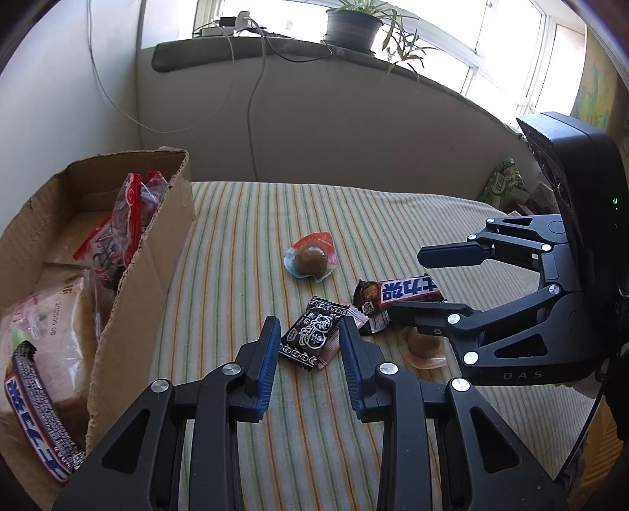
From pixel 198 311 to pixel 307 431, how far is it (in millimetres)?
101

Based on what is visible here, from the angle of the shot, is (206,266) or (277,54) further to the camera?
(277,54)

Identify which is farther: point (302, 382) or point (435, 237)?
point (435, 237)

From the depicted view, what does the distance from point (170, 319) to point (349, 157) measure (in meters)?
0.590

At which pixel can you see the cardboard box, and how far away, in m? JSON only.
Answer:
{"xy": [133, 275], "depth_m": 0.088}

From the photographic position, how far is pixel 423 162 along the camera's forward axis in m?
0.644

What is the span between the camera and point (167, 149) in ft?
0.522

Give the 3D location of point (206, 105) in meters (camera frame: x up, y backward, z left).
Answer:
(0.353, -0.430, 0.235)

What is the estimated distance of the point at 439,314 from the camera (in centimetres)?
12.6

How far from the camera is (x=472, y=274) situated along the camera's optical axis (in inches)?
8.71

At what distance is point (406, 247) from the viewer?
22.7 centimetres

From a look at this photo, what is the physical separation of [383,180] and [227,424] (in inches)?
28.35

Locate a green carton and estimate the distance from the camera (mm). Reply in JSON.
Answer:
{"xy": [503, 184], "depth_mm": 661}

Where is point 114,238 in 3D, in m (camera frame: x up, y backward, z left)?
(0.014, -0.118, 0.126)

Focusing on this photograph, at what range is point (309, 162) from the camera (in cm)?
58.9

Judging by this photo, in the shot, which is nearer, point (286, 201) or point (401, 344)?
point (401, 344)

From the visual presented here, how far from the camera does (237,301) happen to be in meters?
0.156

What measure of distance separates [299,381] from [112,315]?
104mm

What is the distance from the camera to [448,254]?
14.6 cm

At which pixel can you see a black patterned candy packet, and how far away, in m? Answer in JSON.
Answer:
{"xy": [312, 337], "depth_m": 0.135}

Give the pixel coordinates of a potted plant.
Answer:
(354, 23)
